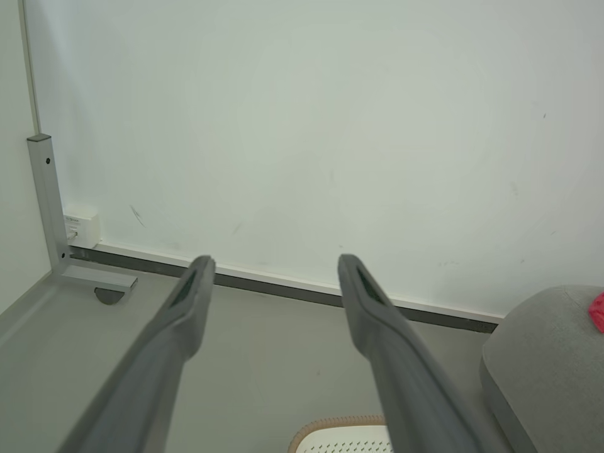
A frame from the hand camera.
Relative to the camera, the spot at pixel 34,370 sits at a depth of 0.51 m.
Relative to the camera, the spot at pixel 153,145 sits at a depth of 0.68 m.
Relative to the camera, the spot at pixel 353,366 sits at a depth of 0.72 m.
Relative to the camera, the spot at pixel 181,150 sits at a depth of 0.69 m.
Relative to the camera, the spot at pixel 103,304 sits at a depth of 0.69 m.
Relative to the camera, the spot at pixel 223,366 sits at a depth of 0.63 m.
